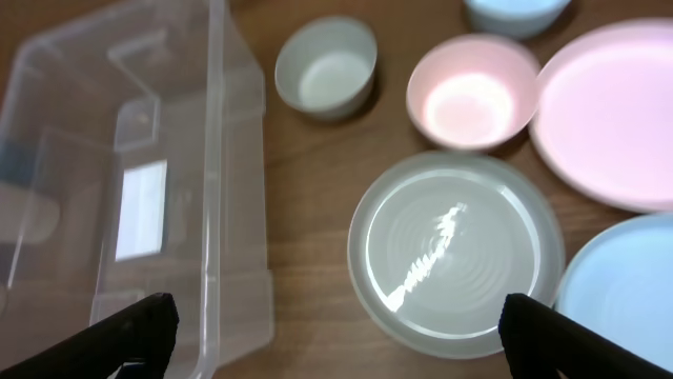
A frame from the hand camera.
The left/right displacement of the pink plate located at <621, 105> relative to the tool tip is 27.5 cm to the right.
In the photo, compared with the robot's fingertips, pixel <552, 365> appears lower.
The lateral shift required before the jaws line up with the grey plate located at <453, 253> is 11.3 cm to the right.
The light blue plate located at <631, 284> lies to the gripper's right.
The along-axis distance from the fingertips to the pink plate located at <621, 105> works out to 25.7 cm.
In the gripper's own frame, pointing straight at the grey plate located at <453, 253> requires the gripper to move down.
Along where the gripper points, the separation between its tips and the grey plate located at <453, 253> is 19.9 cm.
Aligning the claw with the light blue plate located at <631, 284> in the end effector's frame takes 24.4 cm to the right and 11.6 cm down.
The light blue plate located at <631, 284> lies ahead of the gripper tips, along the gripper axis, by 15.0 cm.
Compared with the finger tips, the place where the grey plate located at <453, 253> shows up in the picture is higher.
